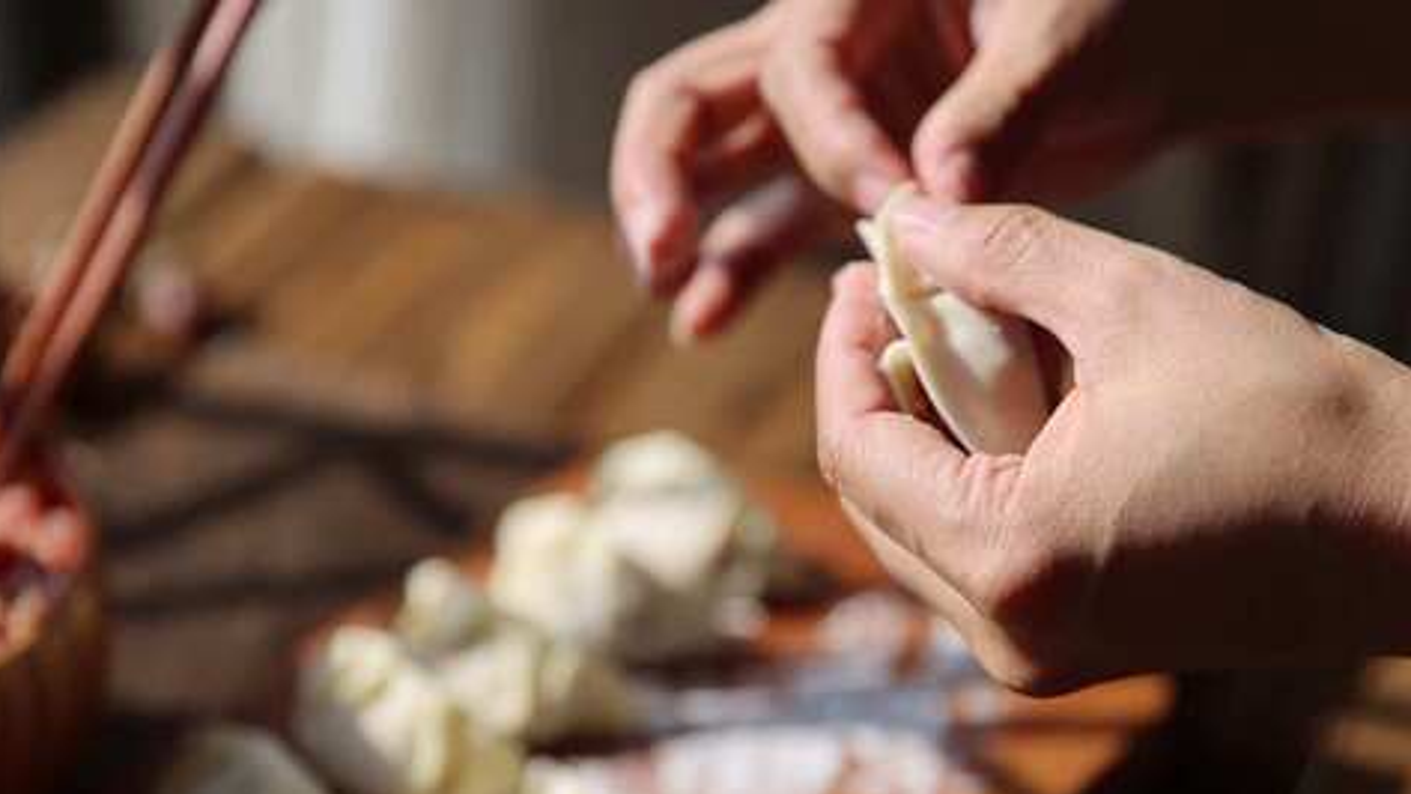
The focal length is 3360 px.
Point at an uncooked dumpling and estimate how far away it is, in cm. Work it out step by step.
Location: (962, 350)
Edges: (866, 222), (1030, 443)
Size in pixels = sqrt((1030 - 866)^2 + (443 - 222)^2) = 275 px
True size: about 5.0 cm
Depth = focal length * true size / size in pixels = 3360 * 5.0 / 275 = 61.1 cm
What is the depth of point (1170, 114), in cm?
74.6
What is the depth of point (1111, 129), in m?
0.741
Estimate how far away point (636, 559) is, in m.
0.794
